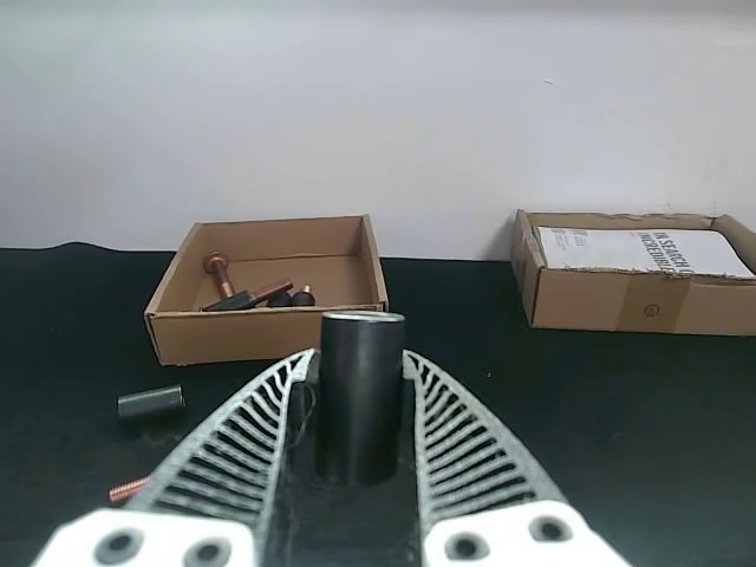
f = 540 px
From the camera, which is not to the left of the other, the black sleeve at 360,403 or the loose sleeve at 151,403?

the black sleeve

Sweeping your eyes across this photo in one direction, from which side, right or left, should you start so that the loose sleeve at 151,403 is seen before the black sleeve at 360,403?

left

